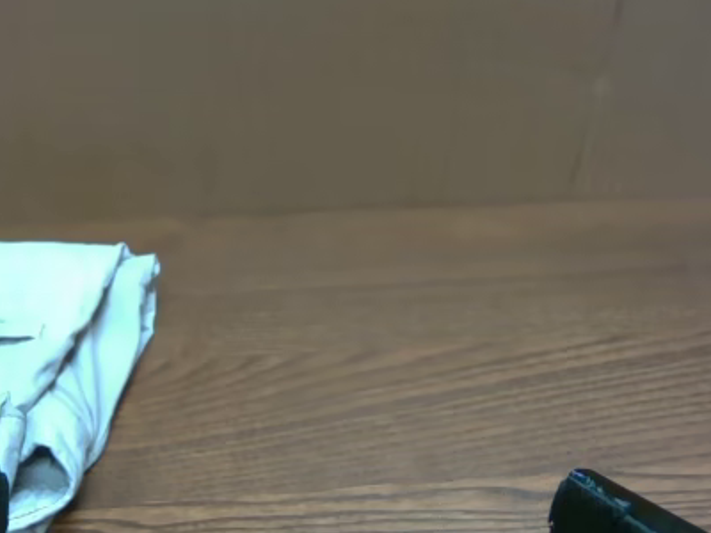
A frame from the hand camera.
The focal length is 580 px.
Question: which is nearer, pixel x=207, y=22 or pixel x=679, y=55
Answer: Pixel x=207, y=22.

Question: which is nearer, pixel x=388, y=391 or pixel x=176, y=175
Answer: Pixel x=388, y=391.

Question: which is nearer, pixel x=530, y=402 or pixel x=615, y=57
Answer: Pixel x=530, y=402.

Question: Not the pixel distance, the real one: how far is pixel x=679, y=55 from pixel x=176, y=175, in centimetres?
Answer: 51.3cm.

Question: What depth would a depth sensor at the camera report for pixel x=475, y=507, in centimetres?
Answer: 29.7cm.

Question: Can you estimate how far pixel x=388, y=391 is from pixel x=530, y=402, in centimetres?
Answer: 8.8cm.

